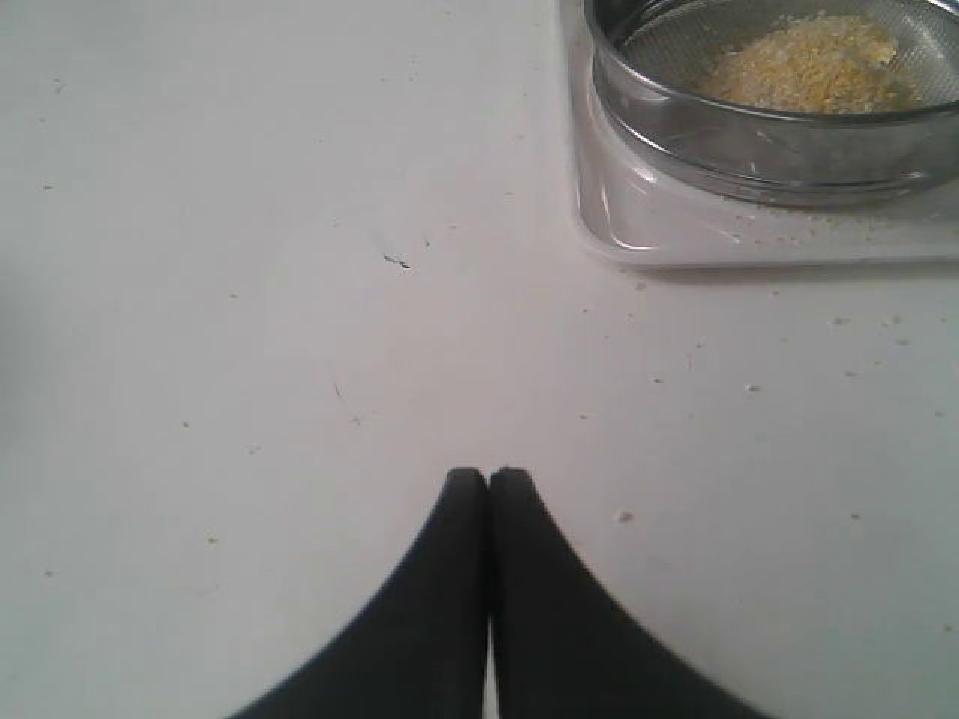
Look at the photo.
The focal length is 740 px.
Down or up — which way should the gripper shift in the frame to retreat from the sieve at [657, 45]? down
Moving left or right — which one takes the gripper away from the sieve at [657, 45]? left
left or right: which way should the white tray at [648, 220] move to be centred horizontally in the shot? left
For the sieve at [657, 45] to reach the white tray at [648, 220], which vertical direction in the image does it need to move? down
